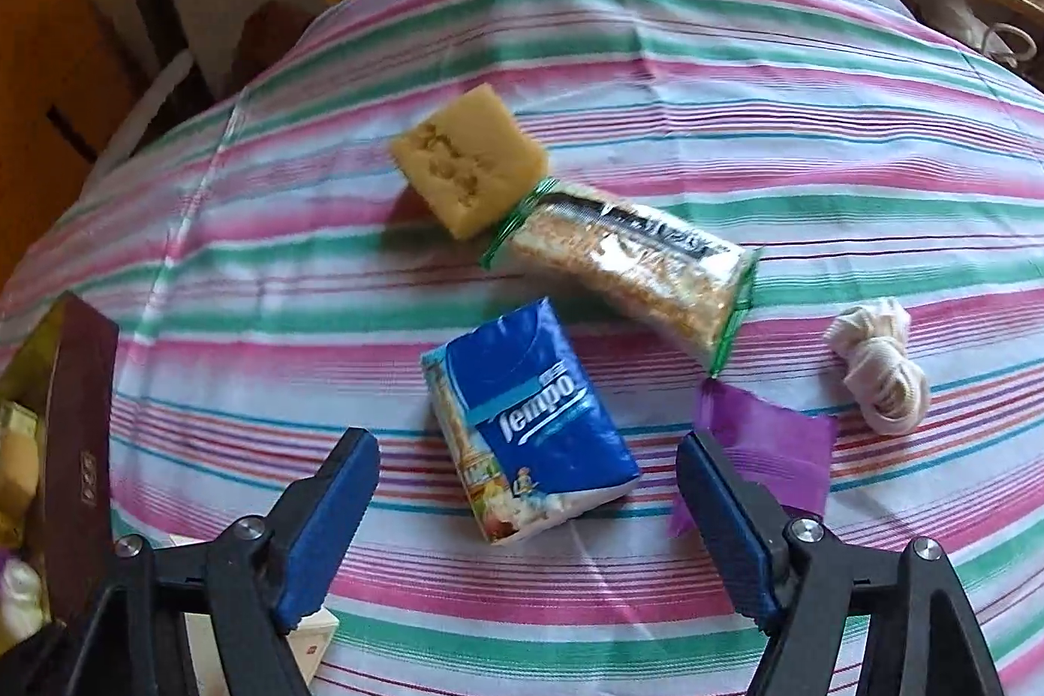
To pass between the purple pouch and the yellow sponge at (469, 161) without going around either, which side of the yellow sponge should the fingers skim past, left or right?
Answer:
right
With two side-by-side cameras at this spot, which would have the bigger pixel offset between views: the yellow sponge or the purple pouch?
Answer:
the purple pouch
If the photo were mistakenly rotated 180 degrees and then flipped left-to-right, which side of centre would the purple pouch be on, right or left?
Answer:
right
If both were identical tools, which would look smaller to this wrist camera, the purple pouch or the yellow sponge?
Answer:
the yellow sponge
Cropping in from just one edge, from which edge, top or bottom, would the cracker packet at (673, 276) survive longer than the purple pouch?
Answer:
bottom
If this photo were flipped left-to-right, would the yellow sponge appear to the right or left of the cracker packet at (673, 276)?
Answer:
right
